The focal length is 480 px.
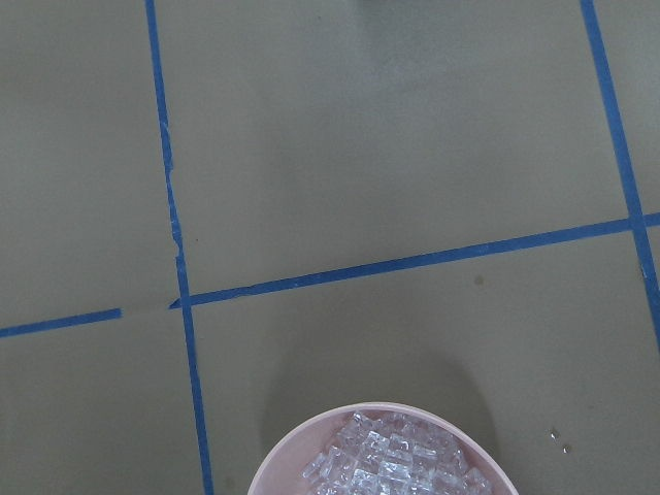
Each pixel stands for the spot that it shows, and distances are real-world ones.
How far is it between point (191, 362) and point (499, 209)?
320 mm

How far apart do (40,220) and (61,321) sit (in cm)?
11.2

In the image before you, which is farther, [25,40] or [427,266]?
[25,40]

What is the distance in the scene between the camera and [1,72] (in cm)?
53.8

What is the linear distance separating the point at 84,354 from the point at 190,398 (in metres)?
0.13

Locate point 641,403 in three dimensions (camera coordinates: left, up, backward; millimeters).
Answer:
(-246, -125, -376)

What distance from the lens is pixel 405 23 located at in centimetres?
43.8

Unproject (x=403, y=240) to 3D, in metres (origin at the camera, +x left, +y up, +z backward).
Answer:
(-0.065, 0.005, -0.426)

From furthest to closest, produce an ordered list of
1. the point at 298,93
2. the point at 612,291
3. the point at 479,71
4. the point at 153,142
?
1. the point at 153,142
2. the point at 298,93
3. the point at 479,71
4. the point at 612,291

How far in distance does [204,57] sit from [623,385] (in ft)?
1.58

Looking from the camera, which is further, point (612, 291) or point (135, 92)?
point (135, 92)

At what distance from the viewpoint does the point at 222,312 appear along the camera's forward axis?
46.0 centimetres

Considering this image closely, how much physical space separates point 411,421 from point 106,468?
12.51 inches

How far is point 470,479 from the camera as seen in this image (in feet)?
1.20

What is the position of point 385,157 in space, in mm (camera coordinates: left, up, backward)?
(-49, 81, -434)

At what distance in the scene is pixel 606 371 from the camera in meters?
0.38

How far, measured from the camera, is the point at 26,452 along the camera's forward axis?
499mm

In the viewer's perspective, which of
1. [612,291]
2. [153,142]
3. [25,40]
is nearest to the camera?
[612,291]

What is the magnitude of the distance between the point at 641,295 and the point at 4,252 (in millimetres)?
624

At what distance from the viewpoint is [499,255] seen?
1.335 feet

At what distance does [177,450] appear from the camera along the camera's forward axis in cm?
46.1

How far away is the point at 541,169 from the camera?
0.40 metres

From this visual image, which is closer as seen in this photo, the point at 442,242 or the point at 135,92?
the point at 442,242
